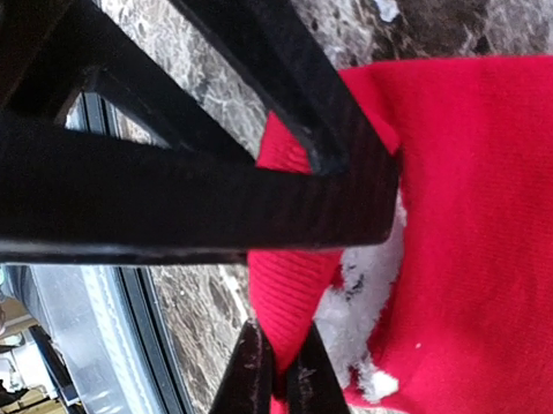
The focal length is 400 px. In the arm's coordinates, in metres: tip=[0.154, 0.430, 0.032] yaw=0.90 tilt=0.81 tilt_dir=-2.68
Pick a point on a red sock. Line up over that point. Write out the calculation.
Red sock: pixel (518, 246)
Spot straight below the gripper: (324, 312)
Gap right in the picture ≈ 0.039 m
Gap up in the picture ≈ 0.025 m
Picture right, in the arm's axes = (cos(yaw), sin(yaw)) = (cos(0.90), sin(0.90)) = (0.622, 0.783)
Picture up, in the arm's axes = (-sin(yaw), cos(yaw)) = (-0.783, 0.622)
Move = gap right × picture right + gap up × picture up = 0.039 × (0.622, 0.783) + 0.025 × (-0.783, 0.622) = (0.005, 0.046) m
Goal = tip + move = (0.154, 0.430) + (0.005, 0.046) = (0.159, 0.476) m
Length of the move = √(0.005² + 0.046²) = 0.046 m
Lined up already (within 0.02 m)? 0.046 ≥ 0.02, so no
